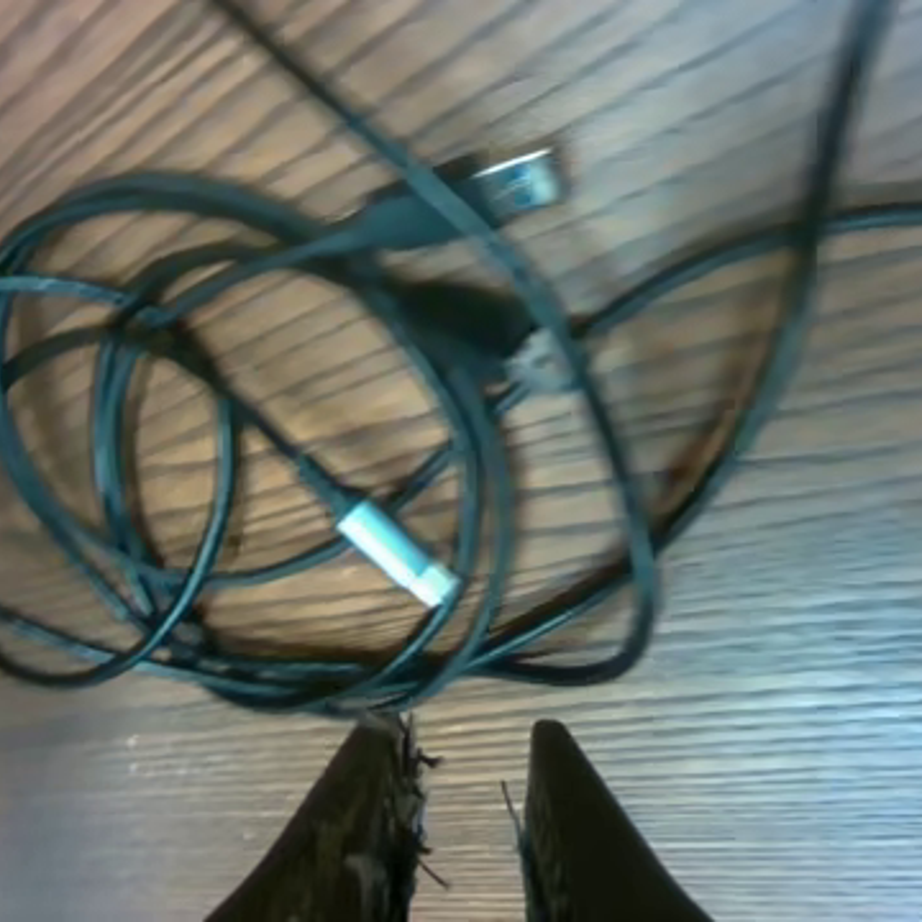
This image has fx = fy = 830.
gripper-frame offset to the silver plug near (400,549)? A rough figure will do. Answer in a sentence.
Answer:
It's 2 cm to the left, 3 cm down and 10 cm forward.
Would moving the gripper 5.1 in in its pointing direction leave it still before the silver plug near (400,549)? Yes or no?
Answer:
no
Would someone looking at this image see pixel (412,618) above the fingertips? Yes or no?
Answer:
Yes.
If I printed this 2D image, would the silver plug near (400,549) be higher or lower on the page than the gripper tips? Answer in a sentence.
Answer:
In the 2D image, the silver plug near (400,549) appears higher than the gripper tips.
